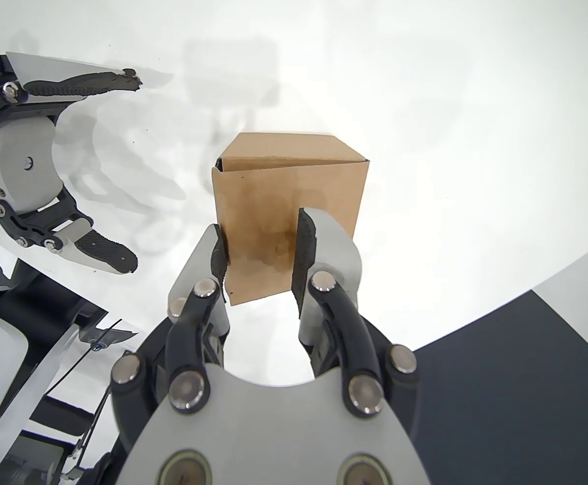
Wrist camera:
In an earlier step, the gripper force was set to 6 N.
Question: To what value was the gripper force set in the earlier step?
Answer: 6 N

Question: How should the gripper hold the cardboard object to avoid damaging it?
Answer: Gently, without crushing its sides

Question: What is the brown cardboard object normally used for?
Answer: Holding or packaging items

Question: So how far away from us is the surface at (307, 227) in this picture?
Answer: About 10.3 centimetres

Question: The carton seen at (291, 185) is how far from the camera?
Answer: About 11.3 centimetres

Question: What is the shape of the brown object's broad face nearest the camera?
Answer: The broad face is roughly rectangular.

